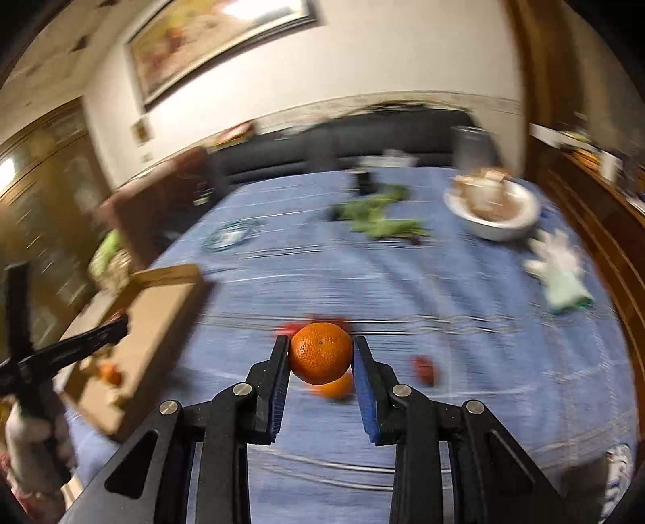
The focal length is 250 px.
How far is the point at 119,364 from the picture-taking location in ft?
0.911

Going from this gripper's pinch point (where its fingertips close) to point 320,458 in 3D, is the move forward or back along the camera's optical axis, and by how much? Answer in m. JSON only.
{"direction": "forward", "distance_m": 0.036}

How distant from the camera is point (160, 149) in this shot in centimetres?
188.7

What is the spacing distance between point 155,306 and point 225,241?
0.207m

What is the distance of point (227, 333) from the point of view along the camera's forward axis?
301mm

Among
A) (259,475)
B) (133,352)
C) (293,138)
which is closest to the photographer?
(259,475)

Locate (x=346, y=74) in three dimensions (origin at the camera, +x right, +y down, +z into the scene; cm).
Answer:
(16.8, -123.6, 111.9)

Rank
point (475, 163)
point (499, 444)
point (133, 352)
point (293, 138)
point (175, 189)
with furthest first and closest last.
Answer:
point (175, 189)
point (293, 138)
point (475, 163)
point (133, 352)
point (499, 444)

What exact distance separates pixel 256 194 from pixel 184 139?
179.9 centimetres

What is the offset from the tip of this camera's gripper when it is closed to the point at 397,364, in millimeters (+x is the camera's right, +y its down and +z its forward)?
(75, 47, 91)

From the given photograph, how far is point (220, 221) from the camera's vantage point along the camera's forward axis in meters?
0.599

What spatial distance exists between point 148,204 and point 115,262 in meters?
0.816

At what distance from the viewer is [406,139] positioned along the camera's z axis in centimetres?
108.8

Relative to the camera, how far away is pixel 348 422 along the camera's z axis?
18.8 cm

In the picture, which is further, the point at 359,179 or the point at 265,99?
the point at 265,99

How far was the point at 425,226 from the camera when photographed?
38.1 cm

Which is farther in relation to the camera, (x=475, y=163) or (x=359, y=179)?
(x=359, y=179)

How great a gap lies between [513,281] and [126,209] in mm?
1788

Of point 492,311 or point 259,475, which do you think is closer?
point 259,475

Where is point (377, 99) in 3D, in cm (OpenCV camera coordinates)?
(35.2, -106.4, 116.7)

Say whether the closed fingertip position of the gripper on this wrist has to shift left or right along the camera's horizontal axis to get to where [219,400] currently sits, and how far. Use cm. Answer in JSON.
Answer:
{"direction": "left", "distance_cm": 3.4}

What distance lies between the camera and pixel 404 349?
0.232 meters

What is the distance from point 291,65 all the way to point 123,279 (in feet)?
6.642

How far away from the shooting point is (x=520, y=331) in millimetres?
199

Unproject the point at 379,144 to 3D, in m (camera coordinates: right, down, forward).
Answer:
(0.319, -0.709, 1.146)

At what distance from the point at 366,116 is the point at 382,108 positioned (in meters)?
0.119

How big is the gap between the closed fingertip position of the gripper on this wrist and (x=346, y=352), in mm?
25
